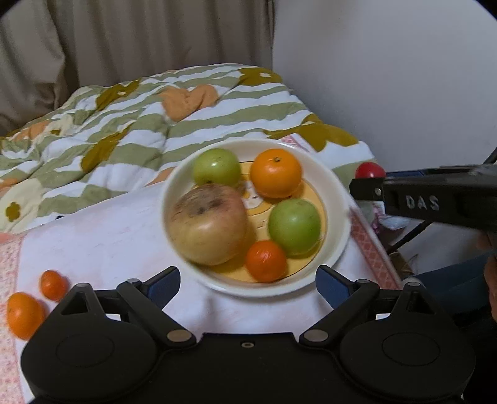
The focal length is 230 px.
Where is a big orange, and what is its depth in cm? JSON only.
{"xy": [275, 170], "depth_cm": 23.8}
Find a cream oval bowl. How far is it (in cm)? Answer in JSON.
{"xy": [323, 180], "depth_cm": 26.4}
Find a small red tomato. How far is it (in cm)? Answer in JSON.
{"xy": [368, 170], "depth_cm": 17.3}
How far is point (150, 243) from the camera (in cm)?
23.9
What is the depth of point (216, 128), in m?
0.668
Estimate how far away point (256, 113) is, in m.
0.693
